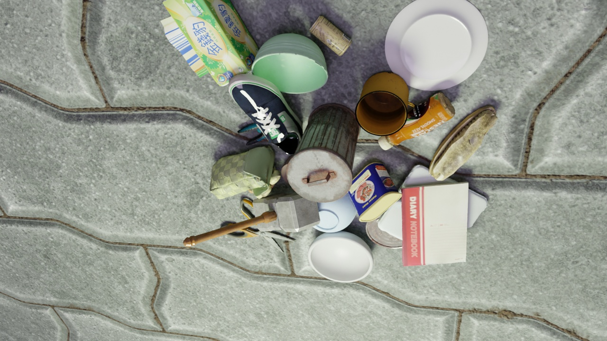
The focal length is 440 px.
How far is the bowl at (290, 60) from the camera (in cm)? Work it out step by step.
Opposite edges: (251, 67), (327, 67)
Actual size ≈ 15.0 cm
Apparent size = 327 - 251 = 76 px
Depth = focal length × actual size / apparent size = 440 × 15.0 / 76 = 86.8 cm
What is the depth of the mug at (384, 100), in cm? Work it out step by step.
Opposite edges: (384, 71), (384, 135)
Actual size ≈ 13.0 cm
Apparent size = 135 - 71 = 64 px
Depth = focal length × actual size / apparent size = 440 × 13.0 / 64 = 89.4 cm
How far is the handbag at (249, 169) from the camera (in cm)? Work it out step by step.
Opposite edges: (211, 175), (280, 176)
Actual size ≈ 17.1 cm
Apparent size = √((280 - 211)² + (176 - 175)²) = 69 px
Depth = focal length × actual size / apparent size = 440 × 17.1 / 69 = 109.0 cm
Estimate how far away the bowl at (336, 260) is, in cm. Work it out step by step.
Opposite edges: (308, 257), (372, 257)
Actual size ≈ 17.6 cm
Apparent size = 372 - 308 = 64 px
Depth = focal length × actual size / apparent size = 440 × 17.6 / 64 = 121.0 cm
